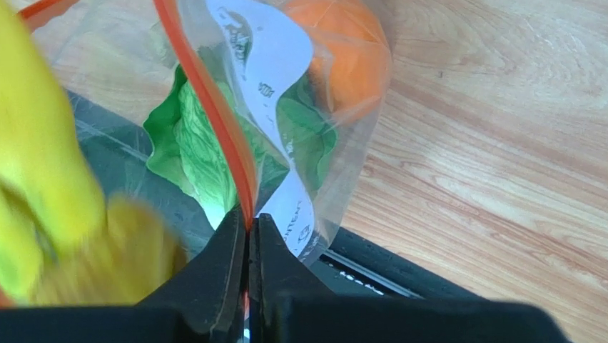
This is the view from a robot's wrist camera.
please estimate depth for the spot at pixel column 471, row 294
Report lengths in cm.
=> 38.9 centimeters
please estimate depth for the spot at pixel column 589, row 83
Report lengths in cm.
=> 30.8 centimeters
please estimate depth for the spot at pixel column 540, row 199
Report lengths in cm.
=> 34.3 centimeters
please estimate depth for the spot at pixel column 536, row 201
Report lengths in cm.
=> 34.5 centimeters
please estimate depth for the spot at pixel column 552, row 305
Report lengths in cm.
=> 37.1 centimeters
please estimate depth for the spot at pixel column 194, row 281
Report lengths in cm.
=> 8.7 centimeters
